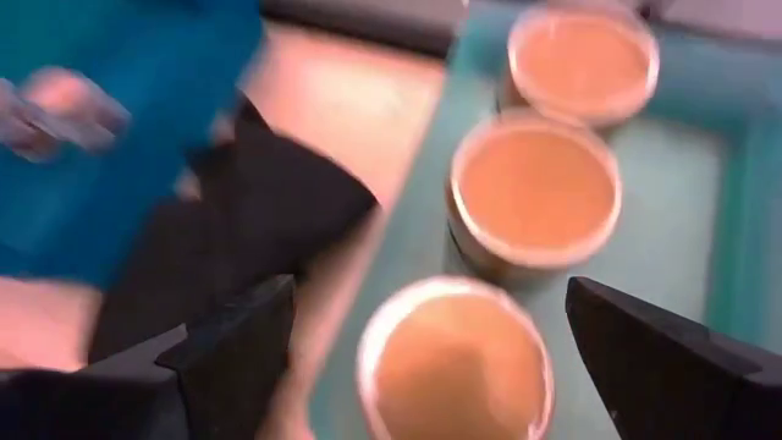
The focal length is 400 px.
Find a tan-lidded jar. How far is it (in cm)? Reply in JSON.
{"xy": [533, 188], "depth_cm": 13.4}
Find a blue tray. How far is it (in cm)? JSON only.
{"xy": [690, 256], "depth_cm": 22.6}
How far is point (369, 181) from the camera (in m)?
0.268
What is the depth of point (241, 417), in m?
0.076
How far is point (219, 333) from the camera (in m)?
0.070
